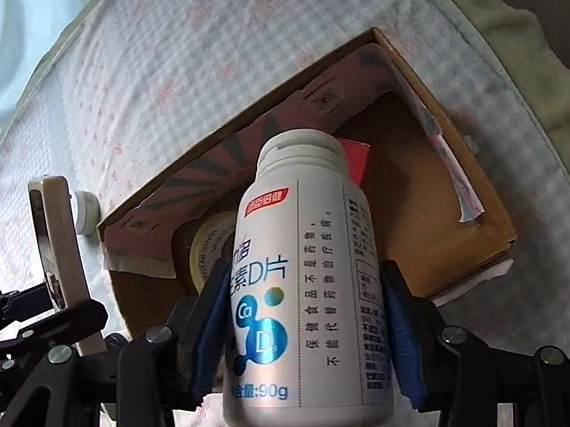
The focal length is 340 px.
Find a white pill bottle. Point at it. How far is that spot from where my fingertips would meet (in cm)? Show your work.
Where the fingertips would meet: at (306, 277), depth ≈ 12.9 cm
White pill bottle: at (307, 356), depth ≈ 7.6 cm
Forward = object depth − fingertip depth = 7.6 − 12.9 = -5.3 cm
Right of the fingertips ≈ 0.0 cm
Down from the fingertips ≈ 0.6 cm
Distance = √(forward² + right² + down²) = √((-5.3)² + 0.0² + 0.6²) = 5.3 cm
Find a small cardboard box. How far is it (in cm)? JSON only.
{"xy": [441, 219], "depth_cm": 26.8}
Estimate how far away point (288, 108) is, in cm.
25.5
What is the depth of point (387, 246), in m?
0.288
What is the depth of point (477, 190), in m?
0.190
